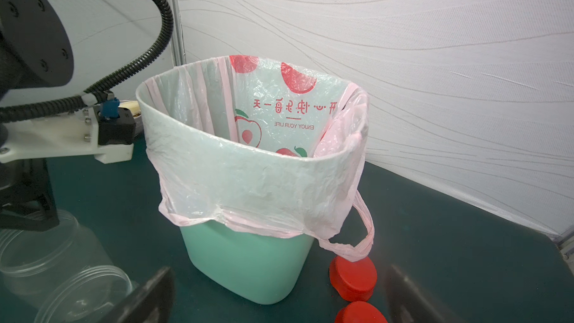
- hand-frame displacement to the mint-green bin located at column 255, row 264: left by 0.027 m; down by 0.131 m; forward by 0.111 m
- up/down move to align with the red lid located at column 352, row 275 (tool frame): down by 0.212 m
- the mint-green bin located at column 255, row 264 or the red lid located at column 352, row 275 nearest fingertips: mint-green bin
